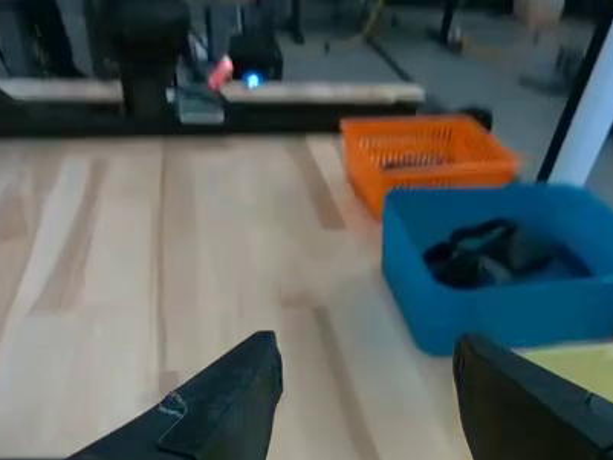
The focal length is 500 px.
the blue bin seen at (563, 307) observed depth (mm):
328
the blue bin lateral displacement from the fingertips (mm):
right 145
